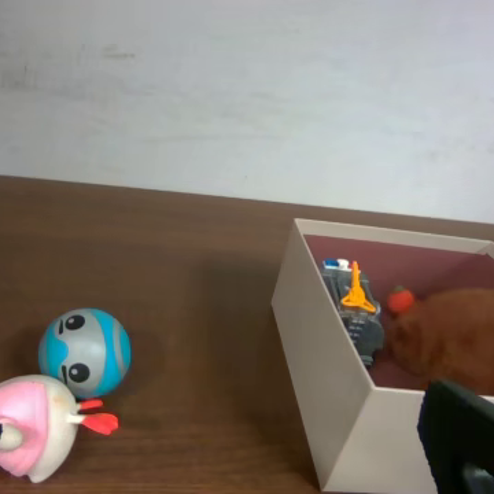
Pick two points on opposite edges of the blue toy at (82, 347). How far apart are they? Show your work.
True size ≈ 5.5 cm
Endpoints: (51, 325), (122, 376)
Size in the image = √((122 − 51)² + (376 − 325)²) = 87 px
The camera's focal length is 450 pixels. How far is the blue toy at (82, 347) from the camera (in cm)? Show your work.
Depth = focal length × true size / size in the image = 450 × 5.5 / 87 = 28.4 cm
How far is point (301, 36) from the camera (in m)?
0.54
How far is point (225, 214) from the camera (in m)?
0.59
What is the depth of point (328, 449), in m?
0.26
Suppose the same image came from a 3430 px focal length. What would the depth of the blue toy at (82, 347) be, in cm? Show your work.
Depth = focal length × true size / size in the image = 3430 × 5.5 / 87 = 216.8 cm
